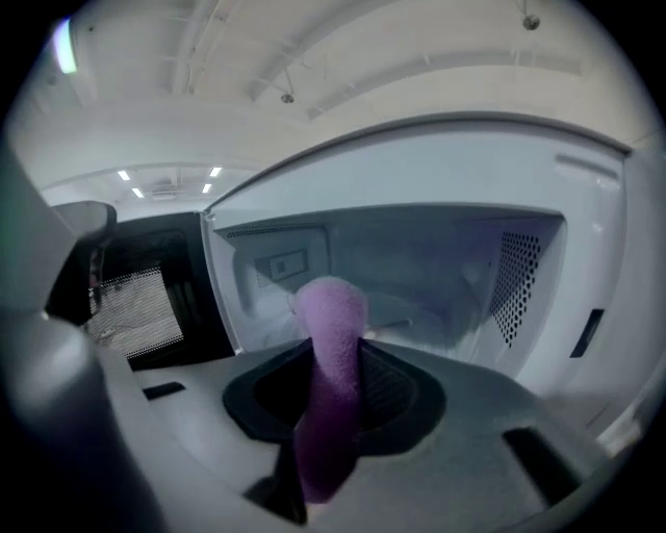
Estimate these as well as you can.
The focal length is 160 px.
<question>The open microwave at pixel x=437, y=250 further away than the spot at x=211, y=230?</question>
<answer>Yes.</answer>
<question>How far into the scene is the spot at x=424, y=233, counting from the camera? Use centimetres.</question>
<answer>28.3 cm.</answer>
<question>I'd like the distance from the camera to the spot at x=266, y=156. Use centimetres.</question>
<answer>298.8 cm.</answer>
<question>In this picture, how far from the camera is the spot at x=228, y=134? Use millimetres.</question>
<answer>2243 mm.</answer>
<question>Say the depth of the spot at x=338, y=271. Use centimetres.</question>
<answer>41.4 cm.</answer>
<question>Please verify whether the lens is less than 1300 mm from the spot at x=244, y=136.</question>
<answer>No.</answer>
